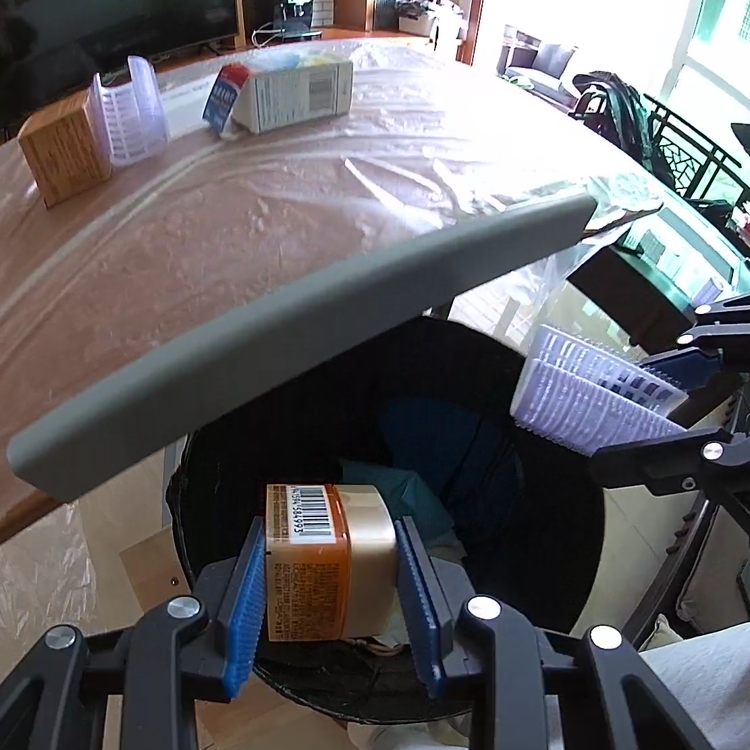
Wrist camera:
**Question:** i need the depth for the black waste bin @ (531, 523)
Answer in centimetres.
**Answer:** Roughly 25.9 cm.

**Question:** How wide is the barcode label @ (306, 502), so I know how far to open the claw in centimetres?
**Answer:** Roughly 1.2 cm.

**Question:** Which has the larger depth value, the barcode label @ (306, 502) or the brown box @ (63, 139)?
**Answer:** The brown box.

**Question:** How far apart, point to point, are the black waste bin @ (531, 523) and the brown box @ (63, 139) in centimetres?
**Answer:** Roughly 38.9 cm.

